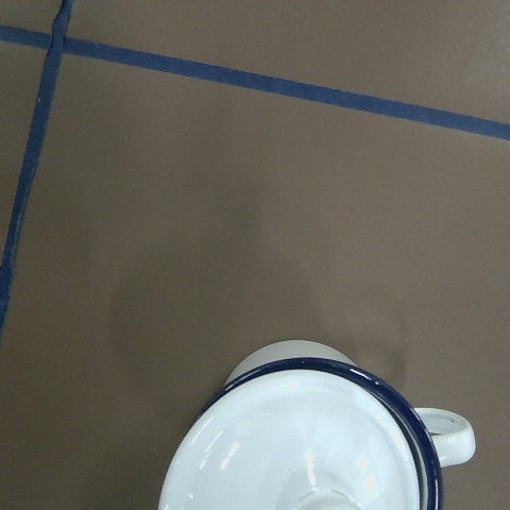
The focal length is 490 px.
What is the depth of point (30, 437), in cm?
30.0
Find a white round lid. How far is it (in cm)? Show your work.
Location: (298, 440)
Endpoints: (184, 439), (405, 439)
Size in pixels = 405 - 184 = 221 px
Real size ~ 9.2 cm
Depth = focal length * real size / size in pixels = 490 * 9.2 / 221 = 20.4 cm
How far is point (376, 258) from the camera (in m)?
0.30
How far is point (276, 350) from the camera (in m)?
0.29
